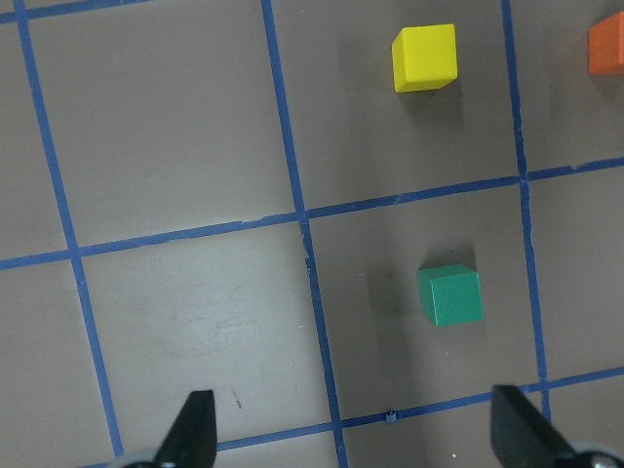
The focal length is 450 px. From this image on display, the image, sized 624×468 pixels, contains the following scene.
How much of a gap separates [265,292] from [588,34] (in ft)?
1.438

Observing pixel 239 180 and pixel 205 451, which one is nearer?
pixel 205 451

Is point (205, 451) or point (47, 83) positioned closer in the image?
point (205, 451)

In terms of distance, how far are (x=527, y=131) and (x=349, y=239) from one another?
223mm

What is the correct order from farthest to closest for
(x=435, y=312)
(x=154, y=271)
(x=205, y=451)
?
(x=154, y=271) > (x=435, y=312) > (x=205, y=451)

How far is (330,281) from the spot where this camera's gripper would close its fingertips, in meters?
0.329

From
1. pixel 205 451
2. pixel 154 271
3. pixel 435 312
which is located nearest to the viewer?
pixel 205 451

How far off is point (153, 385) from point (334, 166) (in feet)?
1.008

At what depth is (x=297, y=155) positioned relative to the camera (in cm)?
47.2

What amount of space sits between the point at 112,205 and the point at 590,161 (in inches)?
20.16

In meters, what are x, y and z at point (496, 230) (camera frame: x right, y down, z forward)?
(0.199, -0.006, 0.494)

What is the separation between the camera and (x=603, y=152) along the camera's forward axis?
1.611 feet

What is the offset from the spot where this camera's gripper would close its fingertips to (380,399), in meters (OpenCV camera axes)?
(0.062, 0.126, 0.347)

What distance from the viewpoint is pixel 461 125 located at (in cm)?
47.9

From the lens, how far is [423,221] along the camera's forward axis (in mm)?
488

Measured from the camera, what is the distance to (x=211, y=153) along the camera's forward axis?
467 millimetres

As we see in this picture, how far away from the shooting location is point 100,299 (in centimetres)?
47.7

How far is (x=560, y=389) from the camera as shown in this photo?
0.519m

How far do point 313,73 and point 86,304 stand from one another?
33.9 cm

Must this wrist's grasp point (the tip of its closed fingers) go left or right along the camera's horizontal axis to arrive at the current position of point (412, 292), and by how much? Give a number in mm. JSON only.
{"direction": "right", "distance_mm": 95}

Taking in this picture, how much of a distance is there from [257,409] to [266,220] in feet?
0.686

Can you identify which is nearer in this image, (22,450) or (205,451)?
(205,451)

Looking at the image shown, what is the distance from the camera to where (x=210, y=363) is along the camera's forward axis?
1.613 ft

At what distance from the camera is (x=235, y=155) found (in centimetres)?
46.9

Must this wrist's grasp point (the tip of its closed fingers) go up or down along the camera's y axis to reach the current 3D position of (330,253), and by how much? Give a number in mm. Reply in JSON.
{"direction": "up", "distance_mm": 38}

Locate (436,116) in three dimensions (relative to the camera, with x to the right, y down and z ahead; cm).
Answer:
(12.8, -12.6, 47.6)

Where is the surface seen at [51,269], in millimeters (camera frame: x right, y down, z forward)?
(-274, 35, 471)
